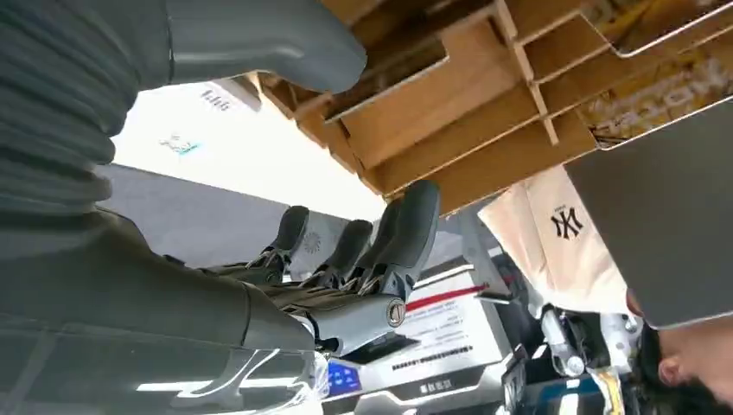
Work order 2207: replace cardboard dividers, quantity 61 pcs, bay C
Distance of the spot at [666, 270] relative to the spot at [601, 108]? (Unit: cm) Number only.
13.4

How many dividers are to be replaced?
61 pcs

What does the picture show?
A dark robotic hand is seen up close beside a brown divided box, with printed packaging, a light-coloured cloth item with a logo and part of a person in the background.

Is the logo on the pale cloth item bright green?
No, the logo on the pale cloth item is black.

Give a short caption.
Robot hand beside a divided box

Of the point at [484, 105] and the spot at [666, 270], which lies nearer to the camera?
point at [484, 105]

